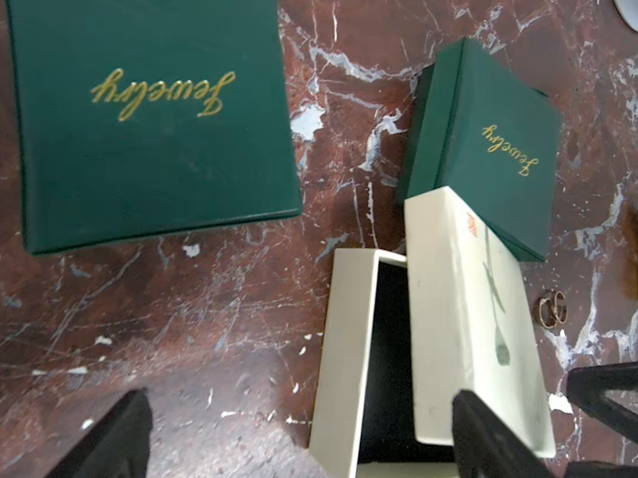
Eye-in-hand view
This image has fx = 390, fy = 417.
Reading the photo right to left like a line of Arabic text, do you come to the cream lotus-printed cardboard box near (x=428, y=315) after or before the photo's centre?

before

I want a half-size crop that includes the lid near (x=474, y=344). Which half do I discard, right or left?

left

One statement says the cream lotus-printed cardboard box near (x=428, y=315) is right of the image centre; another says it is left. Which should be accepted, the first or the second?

the first

